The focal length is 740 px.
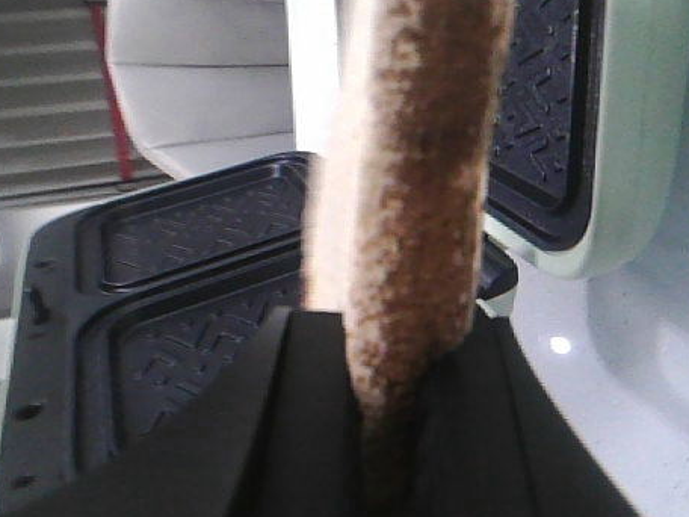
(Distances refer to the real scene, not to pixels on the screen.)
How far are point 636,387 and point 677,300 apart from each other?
5.2cm

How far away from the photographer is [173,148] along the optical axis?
141.1cm

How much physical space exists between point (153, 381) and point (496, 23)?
0.249m

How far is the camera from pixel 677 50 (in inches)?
8.84

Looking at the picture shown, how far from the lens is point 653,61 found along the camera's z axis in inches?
8.69

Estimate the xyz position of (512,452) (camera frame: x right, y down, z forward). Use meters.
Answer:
(0.019, 0.021, 0.084)

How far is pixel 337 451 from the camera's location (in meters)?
0.087

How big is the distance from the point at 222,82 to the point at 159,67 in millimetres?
117

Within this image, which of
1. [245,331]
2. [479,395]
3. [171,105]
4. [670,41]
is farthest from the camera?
[171,105]

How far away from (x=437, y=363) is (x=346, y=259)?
0.061ft

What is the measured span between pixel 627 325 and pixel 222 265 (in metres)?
0.184

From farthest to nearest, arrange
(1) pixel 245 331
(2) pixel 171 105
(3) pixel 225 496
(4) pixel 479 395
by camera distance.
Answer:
(2) pixel 171 105 > (1) pixel 245 331 > (4) pixel 479 395 > (3) pixel 225 496

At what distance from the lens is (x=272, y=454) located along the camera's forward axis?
87 mm

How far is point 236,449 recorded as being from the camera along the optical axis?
8.1cm

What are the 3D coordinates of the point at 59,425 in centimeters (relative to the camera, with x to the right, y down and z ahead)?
(-10.5, 6.1, 28.9)

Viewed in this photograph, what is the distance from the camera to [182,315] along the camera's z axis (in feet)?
1.083

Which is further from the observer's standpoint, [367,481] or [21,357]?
[21,357]

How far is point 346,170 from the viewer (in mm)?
100

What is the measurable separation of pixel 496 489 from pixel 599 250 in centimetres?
18.3

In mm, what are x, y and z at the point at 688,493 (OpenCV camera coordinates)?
(139, 95, 302)

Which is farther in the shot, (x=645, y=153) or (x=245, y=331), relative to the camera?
(x=245, y=331)

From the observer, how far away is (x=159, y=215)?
0.400 meters

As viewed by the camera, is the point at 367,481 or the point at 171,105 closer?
the point at 367,481
